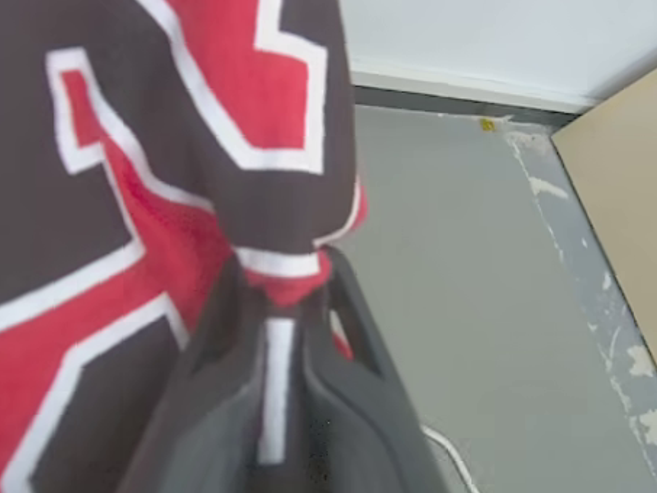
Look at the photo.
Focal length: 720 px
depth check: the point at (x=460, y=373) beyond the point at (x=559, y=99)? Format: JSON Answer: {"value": false}
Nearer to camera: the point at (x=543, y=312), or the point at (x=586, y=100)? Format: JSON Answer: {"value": "point at (x=543, y=312)"}
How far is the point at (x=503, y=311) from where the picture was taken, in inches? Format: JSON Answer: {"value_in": 31.5}
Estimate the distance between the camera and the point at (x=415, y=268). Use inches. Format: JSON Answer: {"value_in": 29.6}
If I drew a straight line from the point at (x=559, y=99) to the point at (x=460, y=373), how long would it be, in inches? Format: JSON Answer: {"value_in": 17.6}
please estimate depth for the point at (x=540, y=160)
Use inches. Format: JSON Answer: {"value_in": 39.2}
